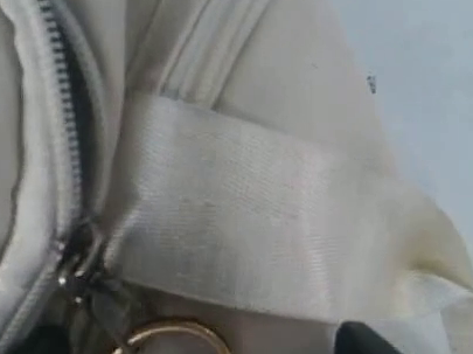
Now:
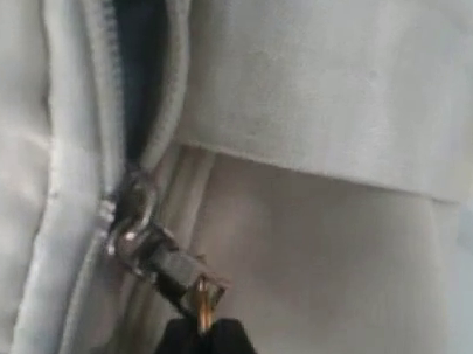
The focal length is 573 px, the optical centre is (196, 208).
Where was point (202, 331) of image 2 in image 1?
on the gripper
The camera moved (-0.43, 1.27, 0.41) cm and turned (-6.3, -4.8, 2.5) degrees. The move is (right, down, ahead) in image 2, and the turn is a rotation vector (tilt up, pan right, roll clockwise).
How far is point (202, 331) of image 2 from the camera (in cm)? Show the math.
In image 1: it moves with the camera, so can't triangulate
Depth ~ 10.9 cm
